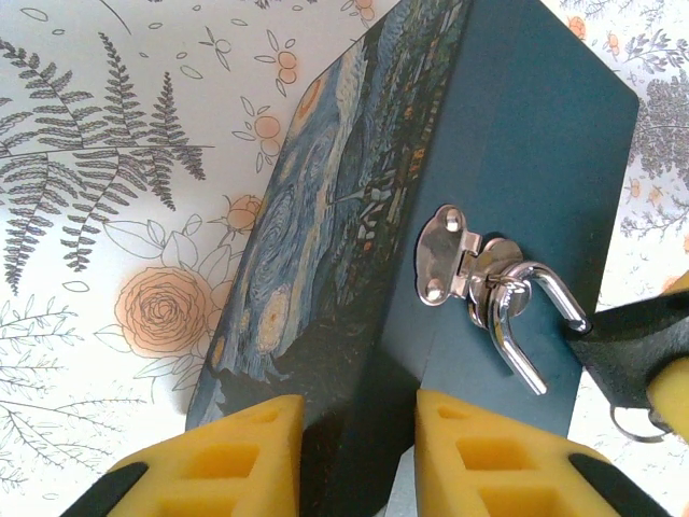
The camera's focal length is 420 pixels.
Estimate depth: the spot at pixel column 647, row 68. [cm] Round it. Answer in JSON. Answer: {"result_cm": 35}
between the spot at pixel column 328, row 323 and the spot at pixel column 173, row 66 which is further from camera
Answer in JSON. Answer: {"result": "spot at pixel column 173, row 66"}
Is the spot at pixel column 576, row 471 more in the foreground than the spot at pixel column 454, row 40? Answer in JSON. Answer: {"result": true}
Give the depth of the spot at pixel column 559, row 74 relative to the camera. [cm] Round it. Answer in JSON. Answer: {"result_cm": 11}
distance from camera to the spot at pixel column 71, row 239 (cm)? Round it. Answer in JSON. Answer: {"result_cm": 17}
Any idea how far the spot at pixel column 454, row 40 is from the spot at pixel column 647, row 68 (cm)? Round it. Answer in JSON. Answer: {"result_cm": 36}
